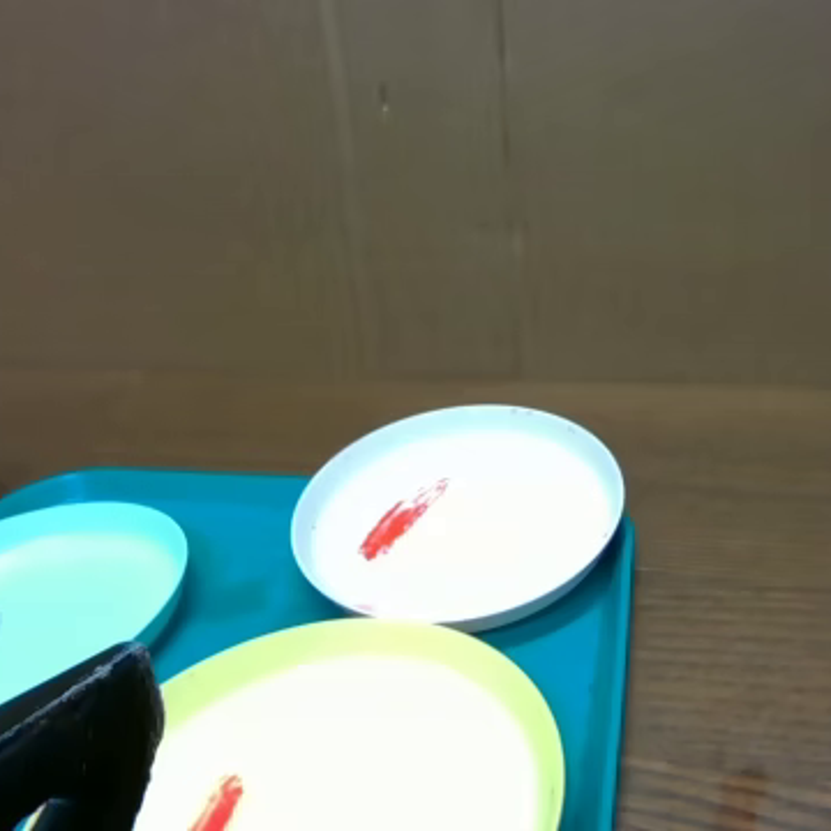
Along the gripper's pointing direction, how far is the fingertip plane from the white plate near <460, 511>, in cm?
30.6 centimetres
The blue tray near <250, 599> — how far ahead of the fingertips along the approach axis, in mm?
251 millimetres
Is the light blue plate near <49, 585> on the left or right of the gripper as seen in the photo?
Left
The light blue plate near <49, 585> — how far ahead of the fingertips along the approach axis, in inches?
10.6 inches
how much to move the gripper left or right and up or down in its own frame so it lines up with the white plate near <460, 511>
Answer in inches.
1.3 inches to the left, 6.5 inches down
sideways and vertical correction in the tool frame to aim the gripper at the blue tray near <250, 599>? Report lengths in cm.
14.3 centimetres to the left, 18.7 centimetres down
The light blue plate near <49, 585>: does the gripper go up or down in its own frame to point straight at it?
Down
